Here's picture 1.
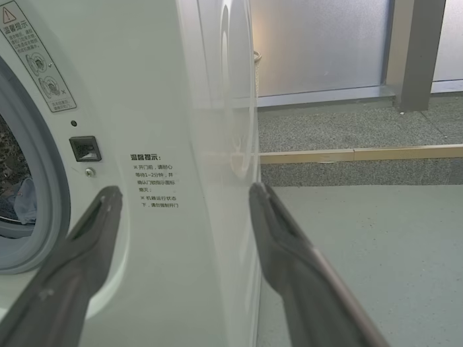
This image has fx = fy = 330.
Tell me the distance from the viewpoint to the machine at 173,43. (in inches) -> 7.4 in
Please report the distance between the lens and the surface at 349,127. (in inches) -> 41.8 in
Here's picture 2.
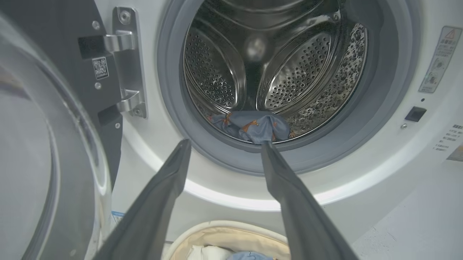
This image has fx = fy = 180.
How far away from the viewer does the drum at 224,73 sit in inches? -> 24.2 in
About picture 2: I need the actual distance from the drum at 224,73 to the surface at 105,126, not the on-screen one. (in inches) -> 18.2 in
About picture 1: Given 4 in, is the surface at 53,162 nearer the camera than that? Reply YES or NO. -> NO
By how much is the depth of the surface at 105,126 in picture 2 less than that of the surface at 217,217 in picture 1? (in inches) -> 2.7 in
